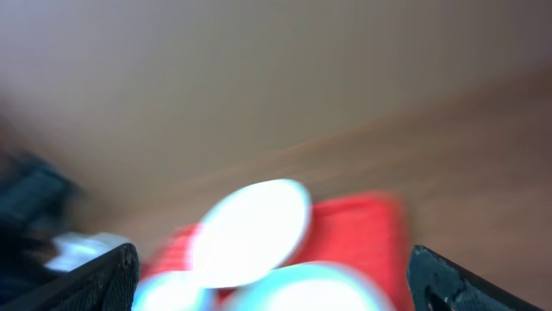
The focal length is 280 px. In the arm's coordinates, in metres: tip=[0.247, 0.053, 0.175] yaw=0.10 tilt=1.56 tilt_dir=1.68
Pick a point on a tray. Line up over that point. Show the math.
Tray: at (362, 225)
Where the gripper would land: below the picture
Error right in the picture ≈ 0.015 m
Error up in the picture ≈ 0.203 m
Picture right, in the arm's axes = (cos(yaw), sin(yaw)) = (cos(0.10), sin(0.10)) = (0.995, 0.100)
Picture up, in the arm's axes = (-sin(yaw), cos(yaw)) = (-0.100, 0.995)
Move = error right * picture right + error up * picture up = 0.015 * (0.995, 0.100) + 0.203 * (-0.100, 0.995) = (-0.005, 0.203) m
Target = tip + move = (0.247, 0.053) + (-0.005, 0.203) = (0.242, 0.256) m
Distance to move = sqrt((-0.005)^2 + 0.203^2) = 0.203 m
Lined up before moving (within 0.02 m)? 0.203 >= 0.02, so no
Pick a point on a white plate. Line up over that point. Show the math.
White plate: at (250, 229)
Where the gripper would land: below the picture
Error right in the picture ≈ -0.149 m
Error up in the picture ≈ 0.285 m
Picture right, in the arm's axes = (cos(yaw), sin(yaw)) = (cos(0.10), sin(0.10)) = (0.995, 0.100)
Picture up, in the arm's axes = (-sin(yaw), cos(yaw)) = (-0.100, 0.995)
Move = error right * picture right + error up * picture up = -0.149 * (0.995, 0.100) + 0.285 * (-0.100, 0.995) = (-0.177, 0.269) m
Target = tip + move = (0.247, 0.053) + (-0.177, 0.269) = (0.070, 0.322) m
Distance to move = sqrt((-0.177)^2 + 0.269^2) = 0.322 m
Lined up before moving (within 0.02 m)? 0.322 >= 0.02, so no
